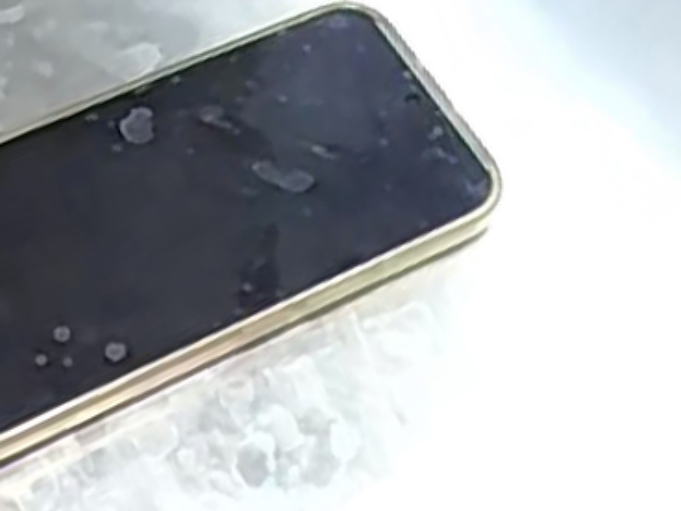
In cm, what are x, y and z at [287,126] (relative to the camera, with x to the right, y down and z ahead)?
(-1.3, -3.2, 30.7)

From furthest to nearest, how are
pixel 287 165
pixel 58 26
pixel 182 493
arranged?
pixel 58 26 > pixel 287 165 > pixel 182 493

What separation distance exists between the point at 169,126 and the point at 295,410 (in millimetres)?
79

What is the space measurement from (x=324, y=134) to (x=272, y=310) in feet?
0.166

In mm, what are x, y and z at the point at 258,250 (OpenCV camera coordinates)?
(-19, -1, 289)

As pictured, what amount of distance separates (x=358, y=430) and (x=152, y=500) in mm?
49

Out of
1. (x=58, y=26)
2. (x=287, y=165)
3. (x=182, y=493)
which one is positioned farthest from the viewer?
(x=58, y=26)

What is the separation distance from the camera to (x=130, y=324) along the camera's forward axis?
276 mm

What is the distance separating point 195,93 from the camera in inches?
12.21

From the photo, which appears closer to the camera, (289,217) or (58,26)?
(289,217)

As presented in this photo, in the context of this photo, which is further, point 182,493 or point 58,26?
point 58,26

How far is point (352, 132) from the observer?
307 millimetres

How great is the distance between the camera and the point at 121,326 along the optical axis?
0.276 meters

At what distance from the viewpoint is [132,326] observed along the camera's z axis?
276mm

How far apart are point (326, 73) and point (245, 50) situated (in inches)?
0.88

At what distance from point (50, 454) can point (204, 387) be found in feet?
0.126

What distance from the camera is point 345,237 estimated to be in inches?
11.48

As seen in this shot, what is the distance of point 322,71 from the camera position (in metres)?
0.316

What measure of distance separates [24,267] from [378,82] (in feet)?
0.334

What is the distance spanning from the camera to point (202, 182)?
11.68 inches

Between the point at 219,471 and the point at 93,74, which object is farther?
the point at 93,74

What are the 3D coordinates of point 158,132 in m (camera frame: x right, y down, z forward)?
(-0.046, -0.031, 0.303)

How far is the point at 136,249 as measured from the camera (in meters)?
0.286
